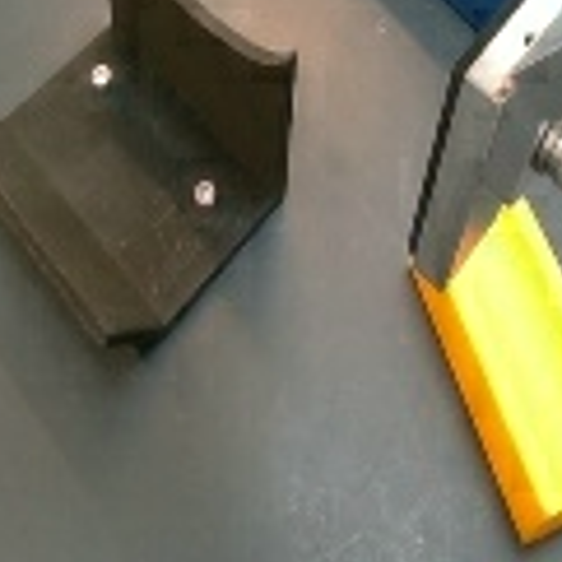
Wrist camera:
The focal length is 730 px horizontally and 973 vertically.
Question: Tell me how far into the scene the fixture at pixel (132, 178) sits, measured from the camera.
Answer: 33.5 cm

Question: Is distance camera to point (71, 257) smaller than 45 cm?
Answer: yes

Question: Determine the additional camera distance of point (257, 30) over point (536, 276).
Answer: 7.6 cm

Question: Is it more than 16 cm from the camera to point (164, 341)?
Answer: yes

Question: Please verify whether the lens is less than 20 cm from point (81, 299).
Answer: no

Question: Say the depth of point (313, 545).
Answer: 28.5 cm

Question: Depth of point (6, 513) from the viewer?
Answer: 28.2 cm

Question: Give the 3D distance separating the fixture at pixel (132, 178) and point (164, 341).
Answer: 6.2 cm

